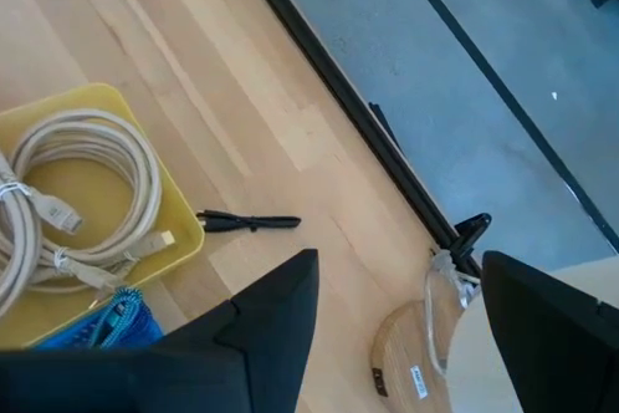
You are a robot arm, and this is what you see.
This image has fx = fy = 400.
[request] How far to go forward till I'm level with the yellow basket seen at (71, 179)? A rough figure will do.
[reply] 11 inches
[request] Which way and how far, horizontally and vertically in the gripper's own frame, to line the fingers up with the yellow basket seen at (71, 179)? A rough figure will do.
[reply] Left 12 inches / down 3 inches
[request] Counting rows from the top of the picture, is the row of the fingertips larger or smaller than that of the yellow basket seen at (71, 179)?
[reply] Larger
